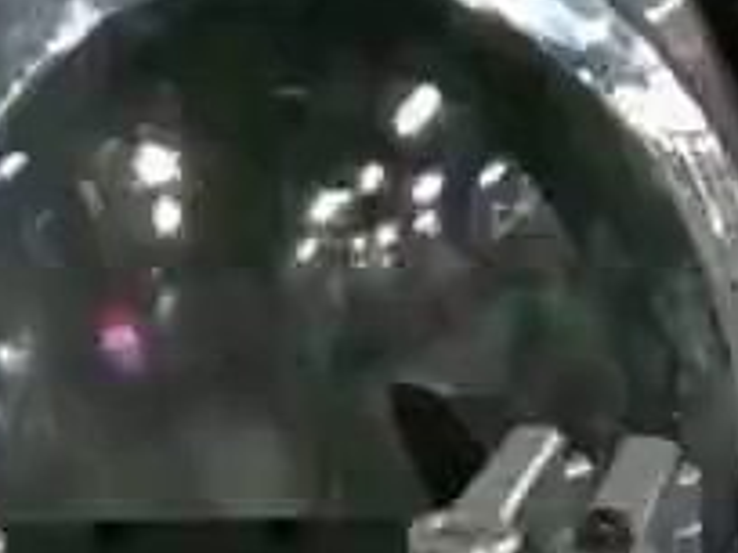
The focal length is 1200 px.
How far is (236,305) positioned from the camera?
0.587 metres

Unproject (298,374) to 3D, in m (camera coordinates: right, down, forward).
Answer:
(-0.037, 0.047, 0.598)

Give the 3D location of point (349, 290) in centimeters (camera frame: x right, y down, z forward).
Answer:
(-1.3, 0.6, 61.5)

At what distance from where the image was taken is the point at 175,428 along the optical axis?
0.562m

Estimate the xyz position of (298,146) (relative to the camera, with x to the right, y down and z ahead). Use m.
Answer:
(-0.037, -0.065, 0.602)

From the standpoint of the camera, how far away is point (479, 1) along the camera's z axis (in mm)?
610

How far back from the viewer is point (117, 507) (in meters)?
0.536

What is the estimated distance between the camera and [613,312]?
65.2 cm

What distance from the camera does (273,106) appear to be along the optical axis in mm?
591

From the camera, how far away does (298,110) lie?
0.598 m

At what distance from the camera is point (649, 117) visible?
64.4cm

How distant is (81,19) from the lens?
1.691 ft

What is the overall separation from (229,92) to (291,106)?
0.115ft
